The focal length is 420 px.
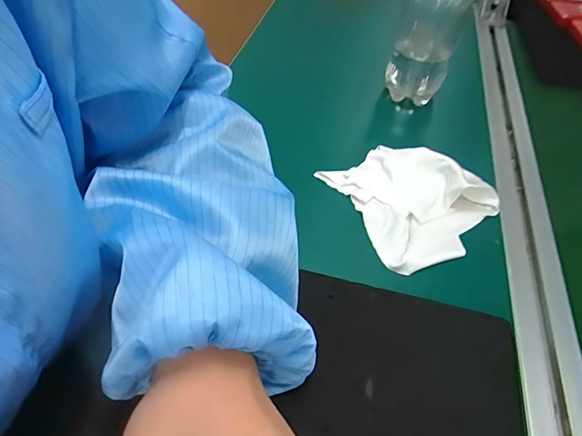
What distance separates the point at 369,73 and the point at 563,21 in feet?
1.096

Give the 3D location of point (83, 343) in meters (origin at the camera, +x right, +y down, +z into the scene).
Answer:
(-0.108, 0.066, 0.217)

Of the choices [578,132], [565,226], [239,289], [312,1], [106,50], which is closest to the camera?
[239,289]

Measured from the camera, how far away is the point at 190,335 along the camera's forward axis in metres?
0.167

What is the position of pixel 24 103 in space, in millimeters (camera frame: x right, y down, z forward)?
(-103, -44, 160)

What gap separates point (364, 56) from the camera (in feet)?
1.977

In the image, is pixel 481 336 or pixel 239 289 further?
pixel 481 336

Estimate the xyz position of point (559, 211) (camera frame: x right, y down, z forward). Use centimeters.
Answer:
(70.3, -1.7, 108.9)

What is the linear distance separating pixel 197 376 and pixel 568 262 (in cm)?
128.7

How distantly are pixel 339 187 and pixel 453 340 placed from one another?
15.3cm

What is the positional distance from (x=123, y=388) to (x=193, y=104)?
0.175 m

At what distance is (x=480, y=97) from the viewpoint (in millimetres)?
572

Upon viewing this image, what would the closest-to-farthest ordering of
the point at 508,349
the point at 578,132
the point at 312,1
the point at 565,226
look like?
the point at 508,349 → the point at 312,1 → the point at 578,132 → the point at 565,226

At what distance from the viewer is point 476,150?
67.2cm

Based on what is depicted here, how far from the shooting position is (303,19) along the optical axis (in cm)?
68.7

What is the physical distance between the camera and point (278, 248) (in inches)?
8.86

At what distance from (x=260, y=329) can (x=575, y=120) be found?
90.1 centimetres

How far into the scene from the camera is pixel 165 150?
262 millimetres

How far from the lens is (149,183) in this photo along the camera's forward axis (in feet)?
0.752

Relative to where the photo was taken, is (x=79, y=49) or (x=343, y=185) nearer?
(x=79, y=49)

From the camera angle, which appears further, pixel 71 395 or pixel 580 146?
pixel 580 146

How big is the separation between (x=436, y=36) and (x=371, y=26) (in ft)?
0.373

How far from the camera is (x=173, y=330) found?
167mm
